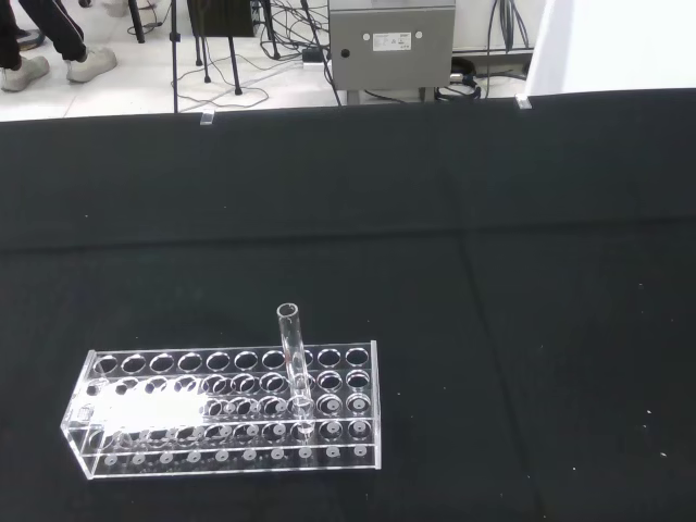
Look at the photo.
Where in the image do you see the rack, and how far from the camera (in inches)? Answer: (218,420), 22.0in
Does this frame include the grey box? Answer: Yes
